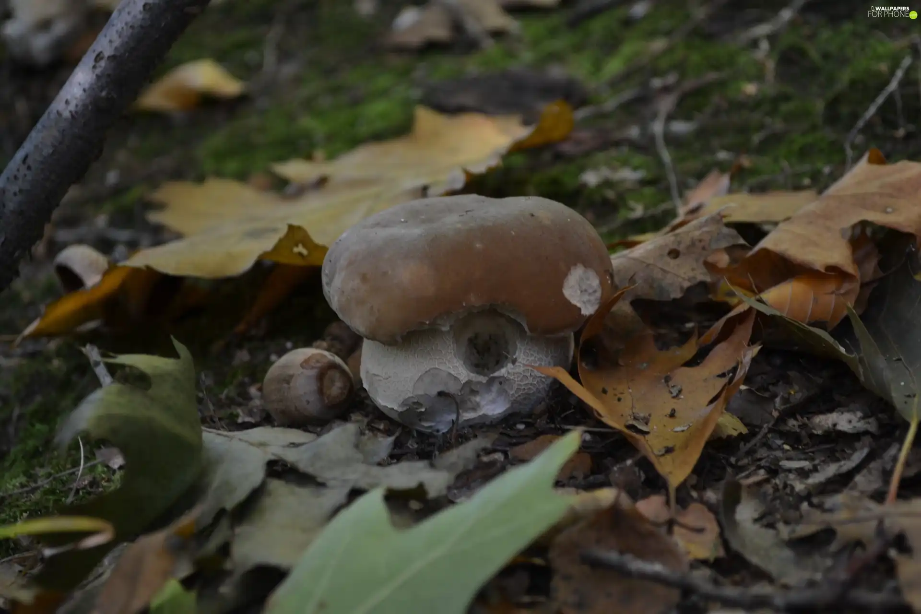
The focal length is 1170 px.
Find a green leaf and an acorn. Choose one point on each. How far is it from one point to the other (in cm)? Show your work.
Green leaf: at (144, 450), depth ≈ 20.0 cm
Acorn: at (307, 387), depth ≈ 24.3 cm
Gap across the image ≈ 2.4 cm
Depth gap = 24.3 - 20.0 = 4.3 cm
Distance = √(gap across the image² + depth gap²) = √(2.4² + 4.3²) = 4.9 cm
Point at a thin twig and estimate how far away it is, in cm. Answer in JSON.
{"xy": [663, 149], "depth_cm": 34.4}
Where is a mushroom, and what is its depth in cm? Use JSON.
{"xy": [466, 302], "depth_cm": 21.9}
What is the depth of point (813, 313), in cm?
23.5
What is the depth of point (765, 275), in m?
0.249
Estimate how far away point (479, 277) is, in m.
0.219
